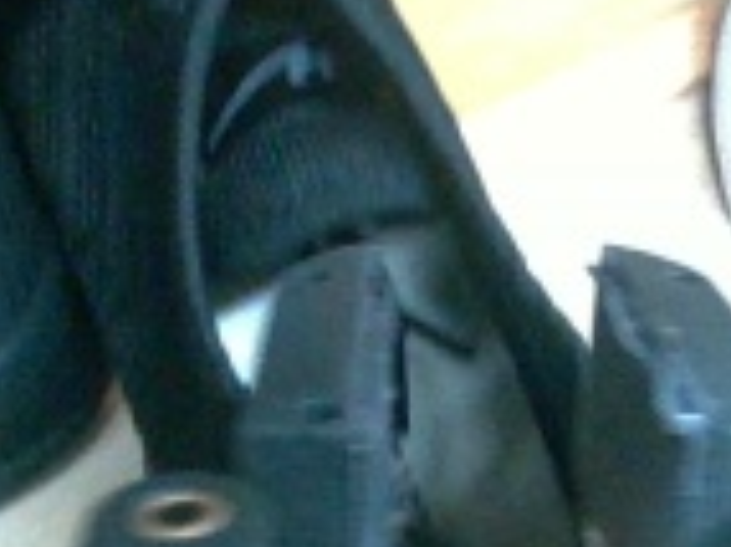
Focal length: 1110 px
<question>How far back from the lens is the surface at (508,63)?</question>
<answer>about 0.316 m</answer>
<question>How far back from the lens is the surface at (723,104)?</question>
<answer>about 0.301 m</answer>
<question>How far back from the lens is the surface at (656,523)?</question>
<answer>about 0.082 m</answer>
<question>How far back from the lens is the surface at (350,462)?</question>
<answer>about 0.077 m</answer>
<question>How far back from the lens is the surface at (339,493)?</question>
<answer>about 0.077 m</answer>
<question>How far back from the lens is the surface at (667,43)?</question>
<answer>about 0.324 m</answer>
